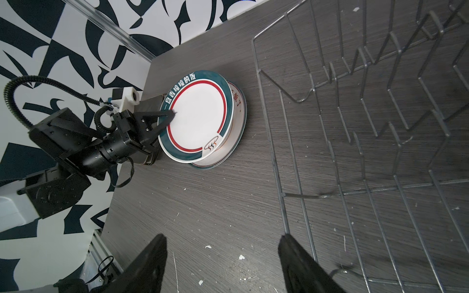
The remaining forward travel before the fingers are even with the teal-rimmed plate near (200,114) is 26.7 cm.
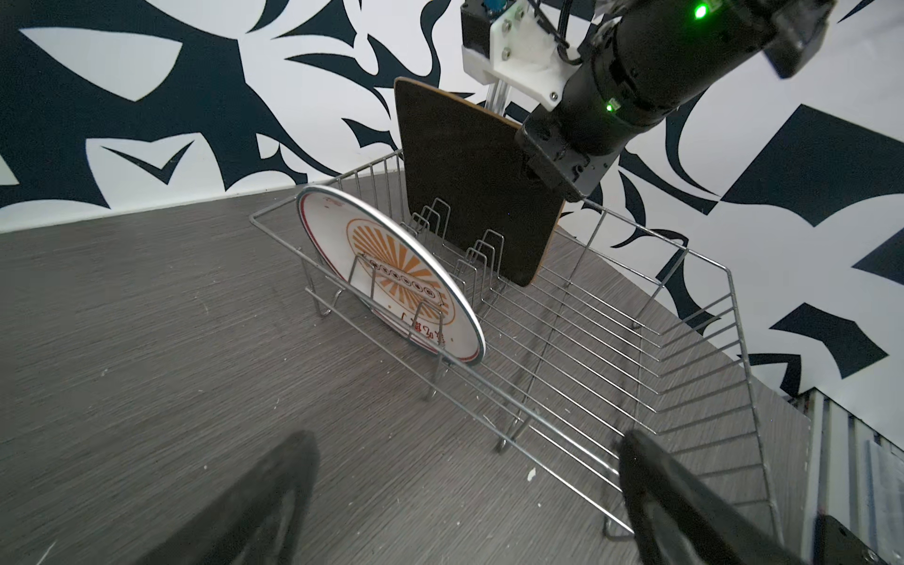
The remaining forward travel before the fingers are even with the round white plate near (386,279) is 21.9 cm.
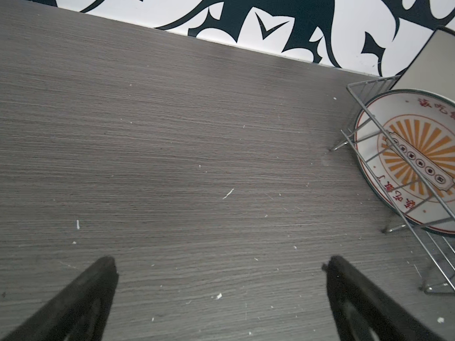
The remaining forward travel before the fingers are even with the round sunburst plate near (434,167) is 19.0 cm.
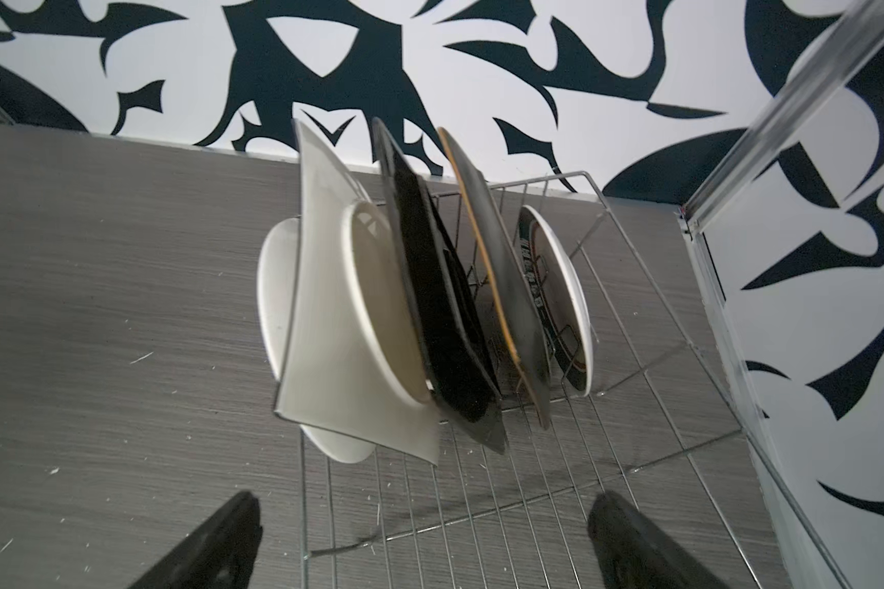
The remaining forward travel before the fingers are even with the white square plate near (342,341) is 10.0 cm.
